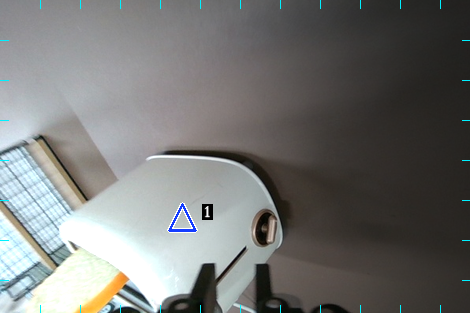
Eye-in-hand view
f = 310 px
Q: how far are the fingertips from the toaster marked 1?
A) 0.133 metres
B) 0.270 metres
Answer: A
